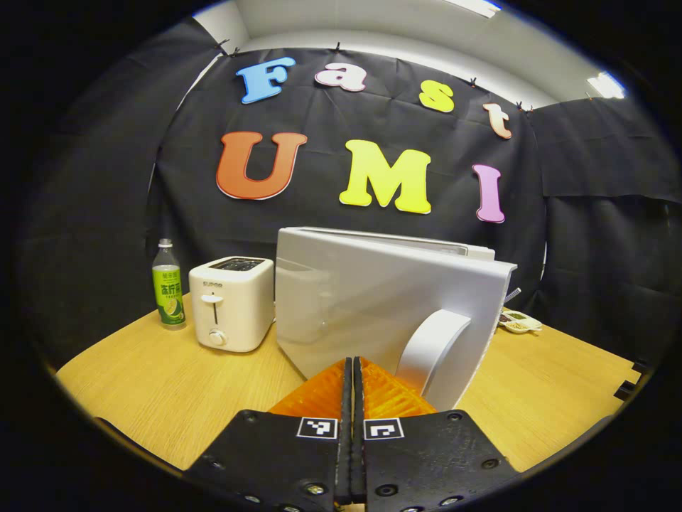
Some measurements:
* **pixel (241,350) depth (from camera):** 33.1 centimeters
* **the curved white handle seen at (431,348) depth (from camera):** 10.8 centimeters
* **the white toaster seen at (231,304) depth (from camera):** 31.9 centimeters
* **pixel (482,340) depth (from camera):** 10.8 centimeters
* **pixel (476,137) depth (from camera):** 75.1 centimeters
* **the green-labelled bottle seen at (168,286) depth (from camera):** 34.0 centimeters
